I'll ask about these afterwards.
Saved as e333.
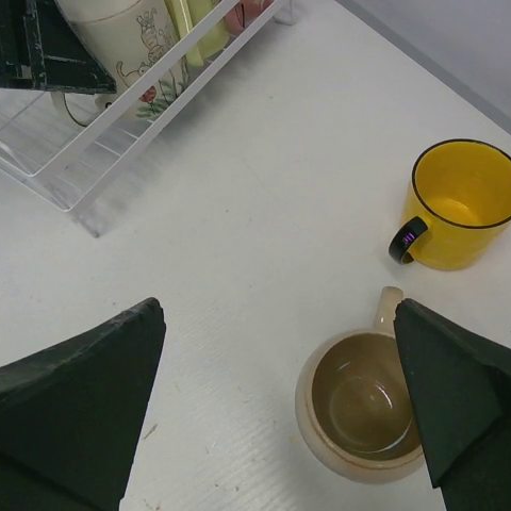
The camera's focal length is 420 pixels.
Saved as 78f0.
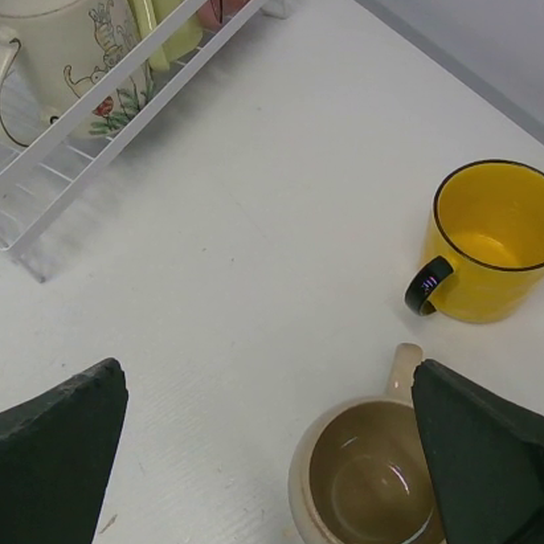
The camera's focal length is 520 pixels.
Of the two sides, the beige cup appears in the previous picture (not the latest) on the right.
